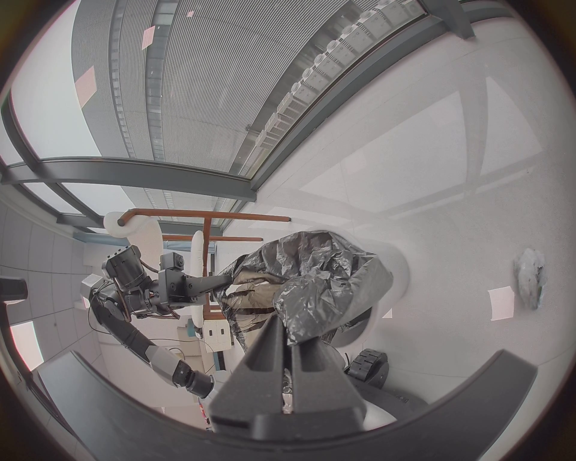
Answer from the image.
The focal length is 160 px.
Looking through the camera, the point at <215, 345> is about one hundred fifty centimetres away.
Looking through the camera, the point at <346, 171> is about forty-eight centimetres away.
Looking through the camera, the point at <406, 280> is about thirty-one centimetres away.
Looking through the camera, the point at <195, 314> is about forty-one centimetres away.
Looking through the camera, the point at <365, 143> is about forty-two centimetres away.
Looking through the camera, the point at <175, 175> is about ninety centimetres away.
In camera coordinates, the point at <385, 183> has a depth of thirty-seven centimetres.
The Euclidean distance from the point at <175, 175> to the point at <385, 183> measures one hundred twenty centimetres.
